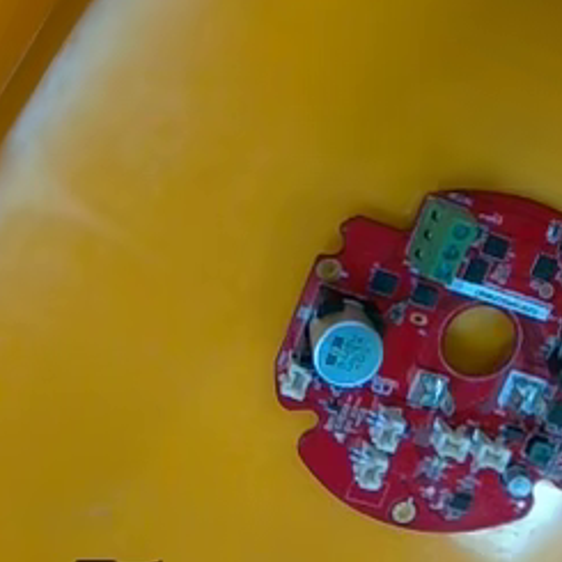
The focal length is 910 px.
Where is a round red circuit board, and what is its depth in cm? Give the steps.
Location: (464, 361)
Opposite edges: (395, 524), (525, 200)
Size in the image = √((525 - 395)² + (524 - 200)²) = 349 px
Actual size ≈ 9.0 cm
Depth = focal length × actual size / size in the image = 910 × 9.0 / 349 = 23.5 cm
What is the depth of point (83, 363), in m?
0.224
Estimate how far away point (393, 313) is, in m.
0.215
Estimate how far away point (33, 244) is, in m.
0.211
